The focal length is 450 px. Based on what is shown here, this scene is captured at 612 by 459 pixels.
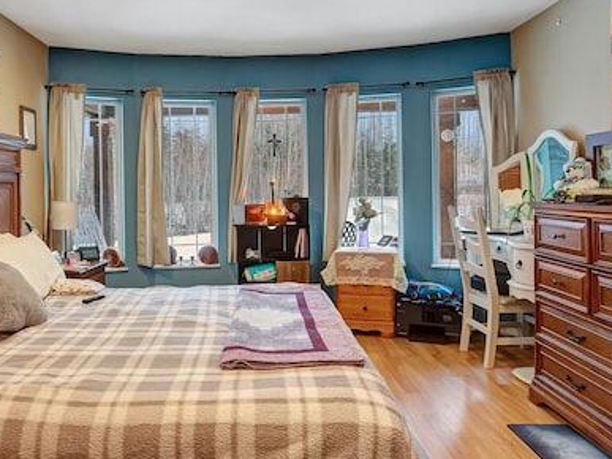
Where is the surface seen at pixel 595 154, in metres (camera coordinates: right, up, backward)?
(1.74, 0.48, -3.11)

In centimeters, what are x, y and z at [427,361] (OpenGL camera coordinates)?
(85, -95, -360)

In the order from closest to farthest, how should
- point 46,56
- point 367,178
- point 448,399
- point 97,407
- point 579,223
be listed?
1. point 97,407
2. point 579,223
3. point 448,399
4. point 46,56
5. point 367,178

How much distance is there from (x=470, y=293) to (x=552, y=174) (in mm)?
1048

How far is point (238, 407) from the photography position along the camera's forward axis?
1314mm

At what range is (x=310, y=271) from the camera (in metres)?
4.52

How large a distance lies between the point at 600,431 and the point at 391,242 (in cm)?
227

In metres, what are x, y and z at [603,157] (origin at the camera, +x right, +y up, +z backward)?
(1.75, 0.45, -3.05)

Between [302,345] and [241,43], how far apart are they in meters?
3.02

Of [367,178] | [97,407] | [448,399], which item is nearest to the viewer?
[97,407]

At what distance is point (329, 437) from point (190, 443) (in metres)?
0.38

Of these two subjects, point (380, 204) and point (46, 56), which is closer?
point (46, 56)

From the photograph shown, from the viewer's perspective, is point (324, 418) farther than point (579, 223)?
No

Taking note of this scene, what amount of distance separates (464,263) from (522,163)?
3.17ft

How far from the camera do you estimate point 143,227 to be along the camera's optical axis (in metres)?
4.10

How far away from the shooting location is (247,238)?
164 inches

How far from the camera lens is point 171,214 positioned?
430cm

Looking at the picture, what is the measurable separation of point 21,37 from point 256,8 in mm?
1927

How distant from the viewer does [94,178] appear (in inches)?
158

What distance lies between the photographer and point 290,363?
5.14 feet

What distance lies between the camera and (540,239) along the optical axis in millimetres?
2903

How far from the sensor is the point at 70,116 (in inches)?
145
